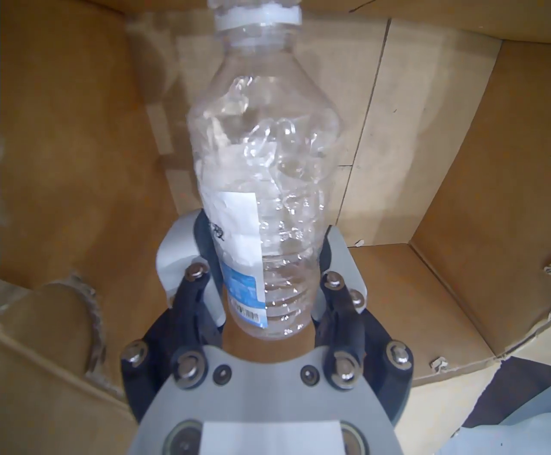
Quick one: depth of the white cap at <257, 17>? -> Around 6.1 cm.
Between the white cap at <257, 17> and point <276, 331>, how far is it? -> Around 14.1 cm.
If you measured from the camera, would point <276, 331> or point <407, 89> be closer? -> Point <276, 331>.
Distance from camera: which is greater, point <446, 350> or point <402, 56>? -> Point <446, 350>.
I want to know how far point <252, 142> is from the camera. -> Around 6.8 cm.
